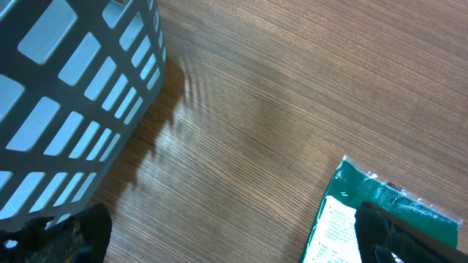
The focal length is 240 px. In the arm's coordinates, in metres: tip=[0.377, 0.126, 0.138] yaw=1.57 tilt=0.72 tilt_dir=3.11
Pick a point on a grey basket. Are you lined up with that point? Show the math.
Grey basket: at (83, 50)
Going straight down, the gripper lands at: (229, 203)
Error right in the image ≈ -0.075 m
Error up in the image ≈ 0.077 m
Image right, in the arm's axes = (cos(yaw), sin(yaw)) = (cos(1.57), sin(1.57)) = (0.001, 1.000)
Image up, in the arm's axes = (-sin(yaw), cos(yaw)) = (-1.000, 0.001)
Move = error right × image right + error up × image up = -0.075 × (0.001, 1.000) + 0.077 × (-1.000, 0.001) = (-0.077, -0.075) m
Target = tip + move = (0.377, 0.126) + (-0.077, -0.075) = (0.300, 0.051) m
Distance to move = √((-0.077)² + (-0.075)²) = 0.107 m
Lined up (within 0.02 m)? 0.107 ≥ 0.02, so no
